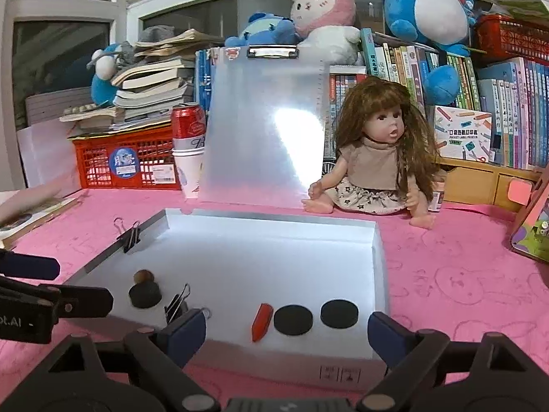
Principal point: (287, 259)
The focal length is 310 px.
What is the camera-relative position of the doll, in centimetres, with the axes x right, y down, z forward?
(15.2, -11.3, 47.4)
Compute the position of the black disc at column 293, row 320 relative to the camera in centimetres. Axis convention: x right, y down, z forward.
(0.4, 6.8, 25.4)
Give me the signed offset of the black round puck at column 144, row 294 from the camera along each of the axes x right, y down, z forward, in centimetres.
(-14.1, 5.4, 27.4)
